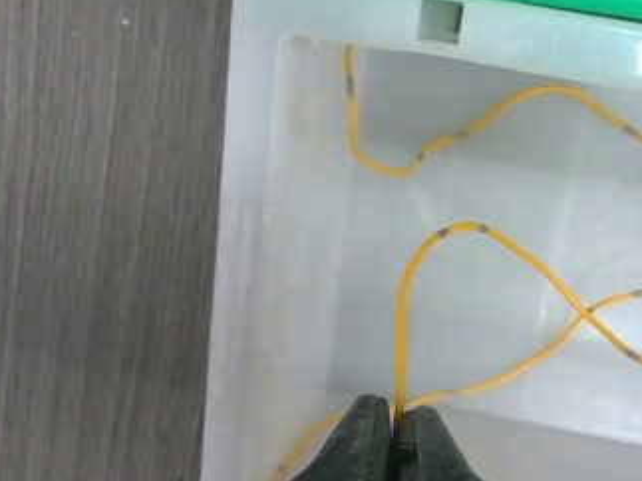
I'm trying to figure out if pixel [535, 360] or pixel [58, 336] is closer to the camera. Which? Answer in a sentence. It looks like pixel [535, 360] is nearer.
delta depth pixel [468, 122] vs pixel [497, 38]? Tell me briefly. Just about 8.0 cm.
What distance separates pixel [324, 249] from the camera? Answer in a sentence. I'd say 23.2 cm.
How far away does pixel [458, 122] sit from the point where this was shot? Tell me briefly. Maybe 22.0 cm.
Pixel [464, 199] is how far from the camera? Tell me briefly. 22.4 cm.
